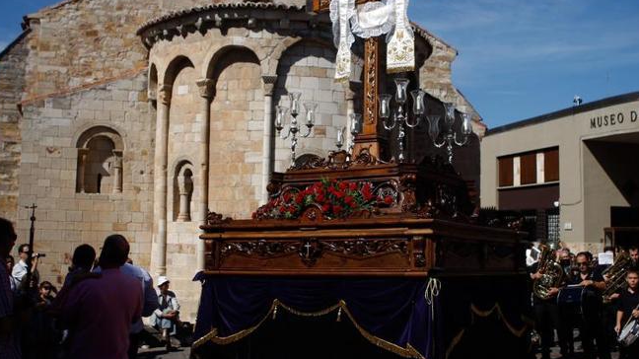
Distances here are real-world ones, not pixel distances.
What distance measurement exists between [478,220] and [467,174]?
21.4 metres

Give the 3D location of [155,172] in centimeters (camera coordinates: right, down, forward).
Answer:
(-420, -19, 2002)

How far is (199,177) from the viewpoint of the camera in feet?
61.3

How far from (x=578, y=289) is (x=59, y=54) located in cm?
1792

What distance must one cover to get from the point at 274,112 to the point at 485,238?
10375 millimetres

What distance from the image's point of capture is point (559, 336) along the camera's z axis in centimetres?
1257

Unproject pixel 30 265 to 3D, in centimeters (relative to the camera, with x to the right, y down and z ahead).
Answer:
(-239, 71, 655)

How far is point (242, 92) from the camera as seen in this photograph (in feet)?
61.1

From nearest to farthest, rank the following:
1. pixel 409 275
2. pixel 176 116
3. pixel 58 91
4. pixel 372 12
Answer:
pixel 409 275
pixel 372 12
pixel 176 116
pixel 58 91

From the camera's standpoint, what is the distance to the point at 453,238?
7.73 meters

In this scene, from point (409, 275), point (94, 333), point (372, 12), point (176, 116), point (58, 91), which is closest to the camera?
point (94, 333)

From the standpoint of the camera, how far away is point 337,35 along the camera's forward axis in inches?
407

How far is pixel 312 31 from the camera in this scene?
18.4m

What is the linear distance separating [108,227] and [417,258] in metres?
15.3

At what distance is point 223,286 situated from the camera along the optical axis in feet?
28.7

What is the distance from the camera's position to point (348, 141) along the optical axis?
17580mm

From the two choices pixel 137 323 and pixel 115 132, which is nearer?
pixel 137 323

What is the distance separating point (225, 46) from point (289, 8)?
1.81 metres

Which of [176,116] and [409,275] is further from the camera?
[176,116]

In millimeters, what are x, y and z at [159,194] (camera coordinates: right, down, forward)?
(-4000, 378, 19546)

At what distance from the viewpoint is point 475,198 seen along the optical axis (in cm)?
996

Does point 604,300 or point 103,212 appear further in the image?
point 103,212

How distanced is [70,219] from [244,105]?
242 inches
